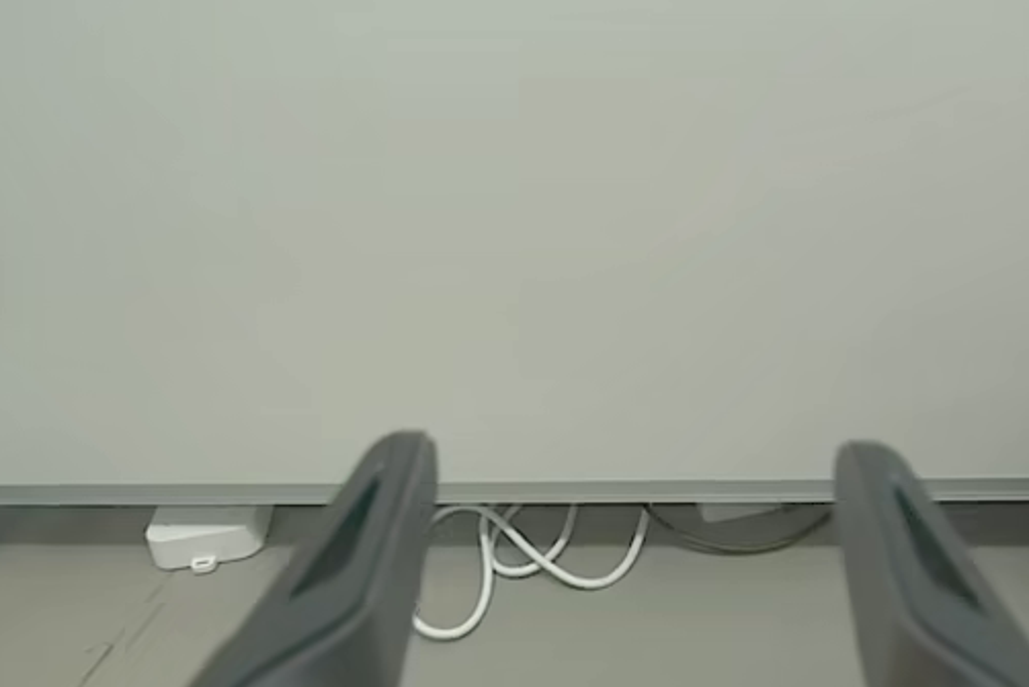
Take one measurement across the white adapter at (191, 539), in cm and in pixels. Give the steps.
Physical size: about 9.8 cm
Edge pixels: (146, 541), (265, 538)
Apparent size = sqrt((265 - 146)^2 + (541 - 538)^2) = 119 px
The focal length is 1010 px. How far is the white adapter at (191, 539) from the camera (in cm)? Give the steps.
Depth = focal length * physical size / apparent size = 1010 * 9.8 / 119 = 83.2 cm
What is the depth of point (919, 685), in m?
0.081
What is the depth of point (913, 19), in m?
0.565
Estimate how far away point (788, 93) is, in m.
0.595
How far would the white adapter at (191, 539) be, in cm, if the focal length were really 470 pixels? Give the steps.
Depth = focal length * physical size / apparent size = 470 * 9.8 / 119 = 38.7 cm
